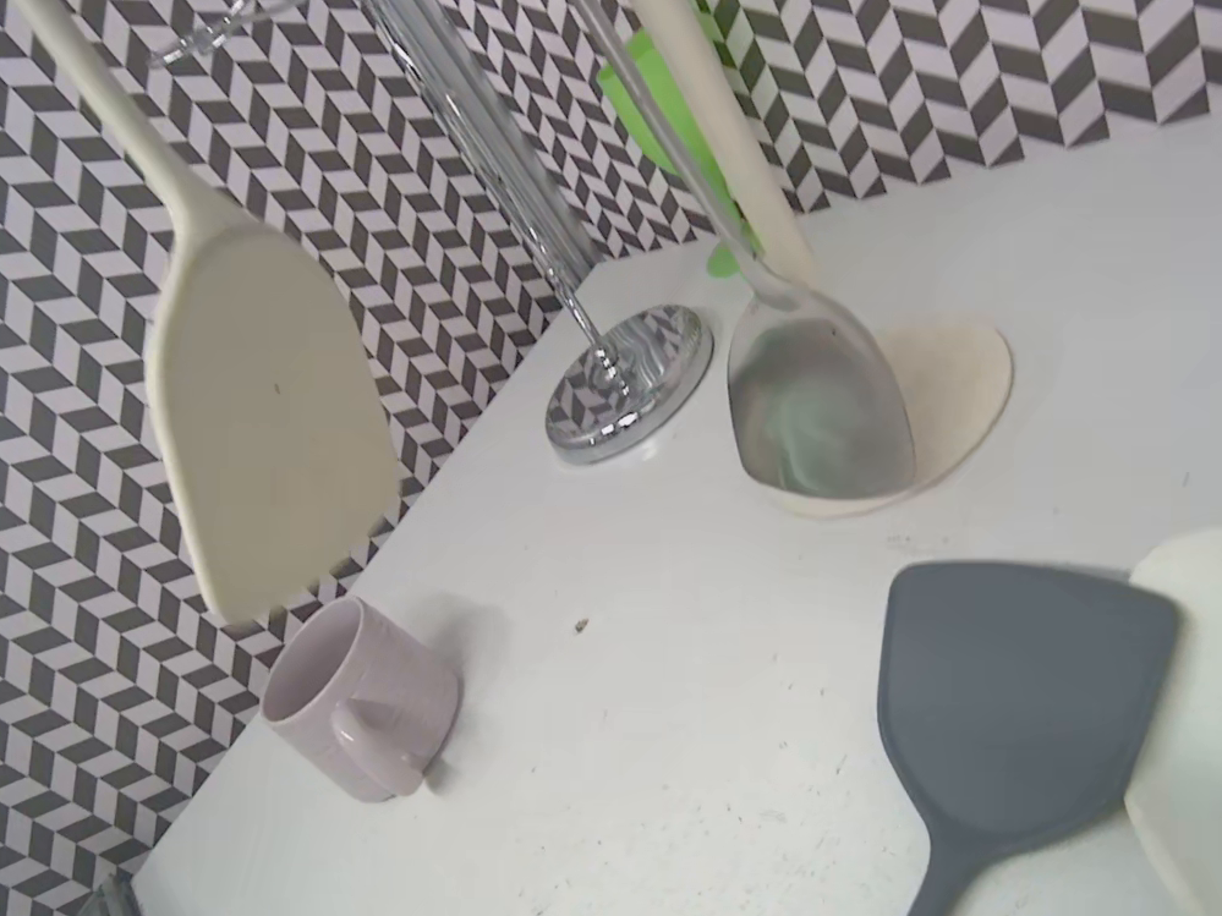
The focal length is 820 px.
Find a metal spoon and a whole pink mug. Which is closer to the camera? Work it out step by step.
Metal spoon: pixel (810, 399), depth ~ 38.6 cm
Whole pink mug: pixel (366, 711), depth ~ 47.7 cm
Compare the depths: 38.6 < 47.7
Answer: metal spoon
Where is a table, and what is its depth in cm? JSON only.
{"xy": [562, 818], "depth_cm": 40.8}
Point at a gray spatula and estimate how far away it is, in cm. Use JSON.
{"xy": [1026, 678], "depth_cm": 27.9}
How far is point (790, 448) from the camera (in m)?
0.407
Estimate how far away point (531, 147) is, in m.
0.821
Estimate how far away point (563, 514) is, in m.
0.578
